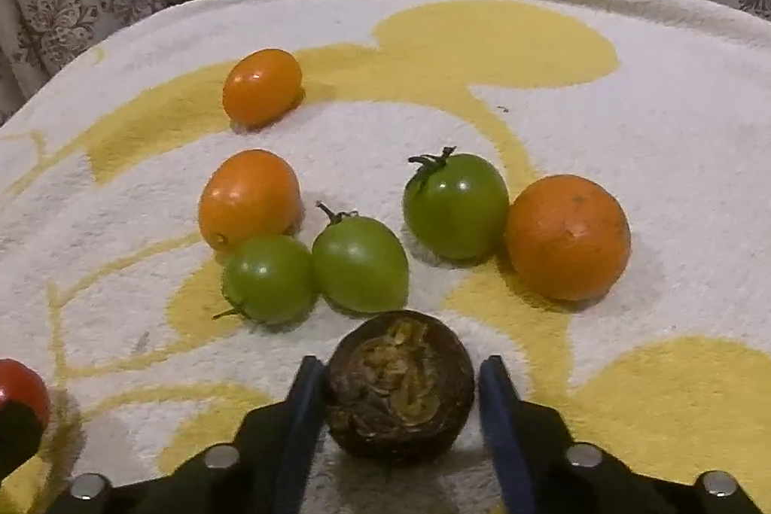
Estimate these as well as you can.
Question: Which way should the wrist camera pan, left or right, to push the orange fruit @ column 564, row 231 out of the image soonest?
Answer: left

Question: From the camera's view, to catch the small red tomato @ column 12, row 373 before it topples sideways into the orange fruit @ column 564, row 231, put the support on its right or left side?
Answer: right

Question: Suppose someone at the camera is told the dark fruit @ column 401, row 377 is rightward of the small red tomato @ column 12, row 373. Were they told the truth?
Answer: yes

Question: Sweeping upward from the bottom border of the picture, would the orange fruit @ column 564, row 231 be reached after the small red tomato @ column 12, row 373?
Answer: yes

